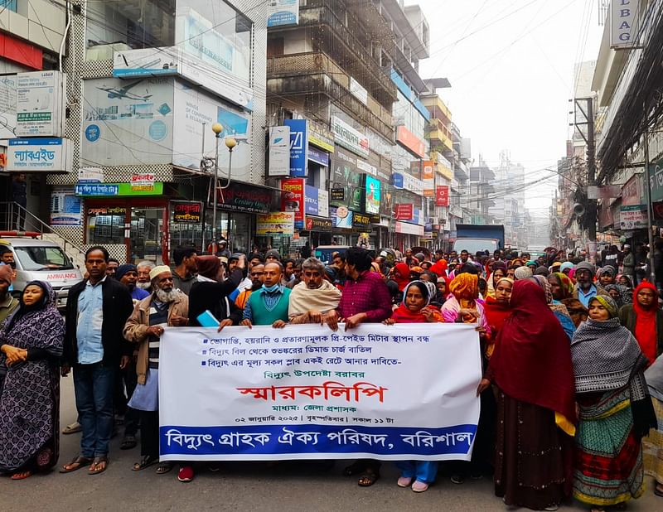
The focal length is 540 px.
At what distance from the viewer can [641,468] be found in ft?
12.4

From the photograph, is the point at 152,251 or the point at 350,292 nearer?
the point at 350,292

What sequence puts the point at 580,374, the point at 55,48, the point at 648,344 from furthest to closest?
the point at 55,48, the point at 648,344, the point at 580,374

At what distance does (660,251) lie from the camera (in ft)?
40.3

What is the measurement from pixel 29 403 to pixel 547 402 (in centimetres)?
392

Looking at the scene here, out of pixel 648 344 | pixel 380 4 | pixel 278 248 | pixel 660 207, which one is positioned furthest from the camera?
pixel 380 4

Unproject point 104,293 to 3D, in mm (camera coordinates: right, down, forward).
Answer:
(-1906, 316, 4516)

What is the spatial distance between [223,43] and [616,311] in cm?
2183

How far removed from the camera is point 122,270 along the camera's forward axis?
6.43 metres

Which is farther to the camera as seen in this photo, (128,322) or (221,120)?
(221,120)

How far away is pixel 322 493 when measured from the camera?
12.9ft

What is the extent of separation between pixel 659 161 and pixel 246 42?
735 inches

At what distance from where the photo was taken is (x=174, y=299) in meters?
4.52

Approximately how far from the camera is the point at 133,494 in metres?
3.97

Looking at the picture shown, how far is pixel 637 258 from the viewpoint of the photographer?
637 inches

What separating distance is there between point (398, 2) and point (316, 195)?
27.2m

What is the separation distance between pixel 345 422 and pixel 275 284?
1295mm

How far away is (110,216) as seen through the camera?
65.6ft

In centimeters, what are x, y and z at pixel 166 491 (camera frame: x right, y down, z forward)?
(-123, 175, 401)

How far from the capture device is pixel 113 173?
64.1 feet

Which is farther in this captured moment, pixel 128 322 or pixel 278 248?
pixel 278 248

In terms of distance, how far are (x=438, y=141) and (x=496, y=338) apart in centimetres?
6442

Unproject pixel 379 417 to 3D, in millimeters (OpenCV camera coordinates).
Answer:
(370, 1235, 4109)
